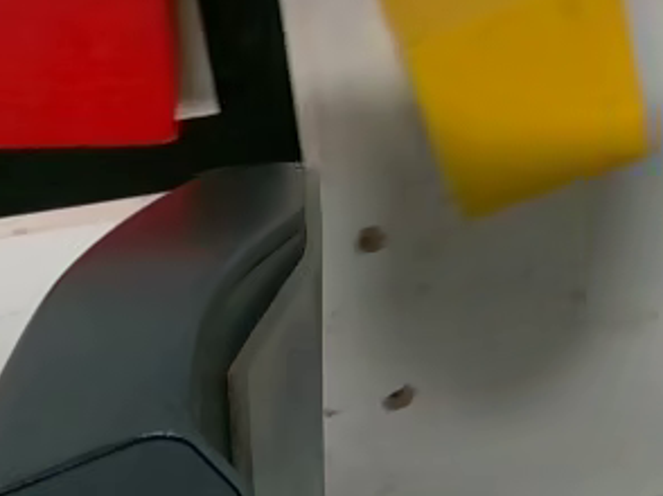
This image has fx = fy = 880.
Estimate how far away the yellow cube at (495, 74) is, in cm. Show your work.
Physical size ≈ 4.0 cm
Opposite edges: (419, 102), (625, 27)
Size in the image = sqrt((625 - 419)^2 + (102 - 27)^2) = 219 px
Depth = focal length * physical size / size in the image = 880 * 4.0 / 219 = 16.1 cm
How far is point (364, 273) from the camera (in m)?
0.24
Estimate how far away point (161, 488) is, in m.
0.07
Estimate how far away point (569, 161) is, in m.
0.17
